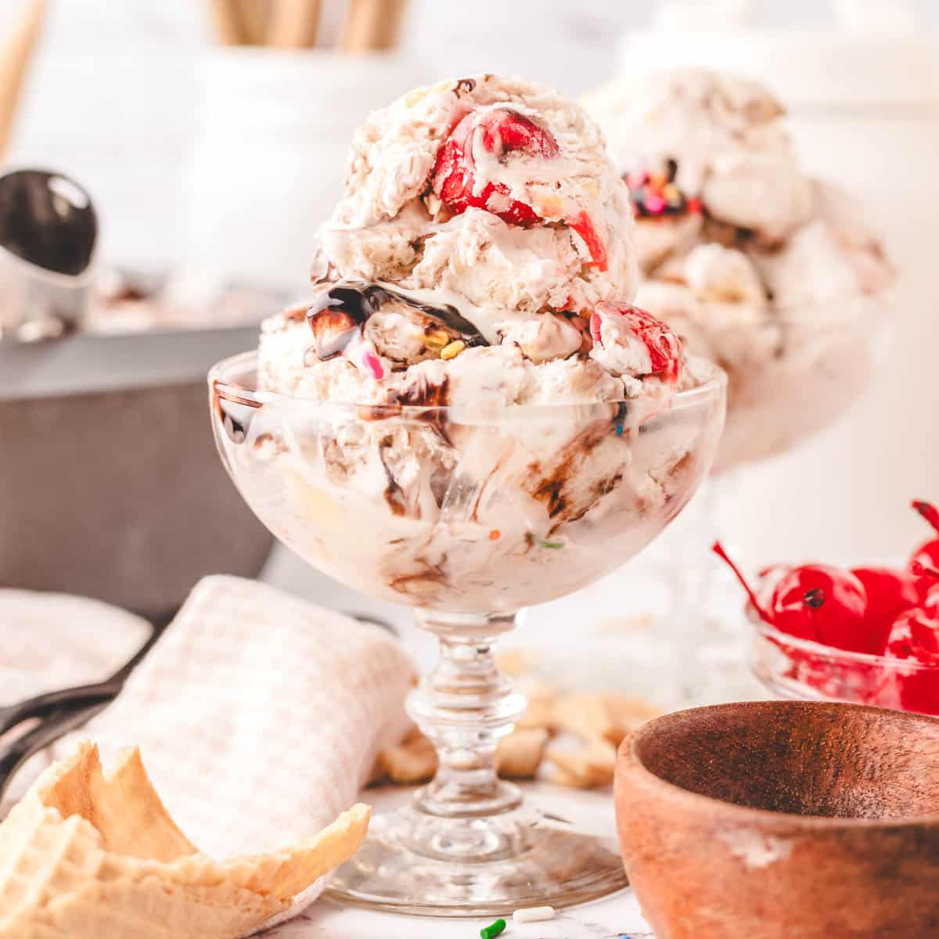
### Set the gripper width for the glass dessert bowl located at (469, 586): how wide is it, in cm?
Looks like 10.0 centimeters.

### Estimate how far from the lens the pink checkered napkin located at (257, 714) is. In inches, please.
Depth: 19.6 inches.

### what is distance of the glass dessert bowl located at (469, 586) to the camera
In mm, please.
The depth is 446 millimeters.

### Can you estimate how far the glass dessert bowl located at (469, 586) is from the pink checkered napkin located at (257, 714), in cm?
That's roughly 7.6 centimeters.

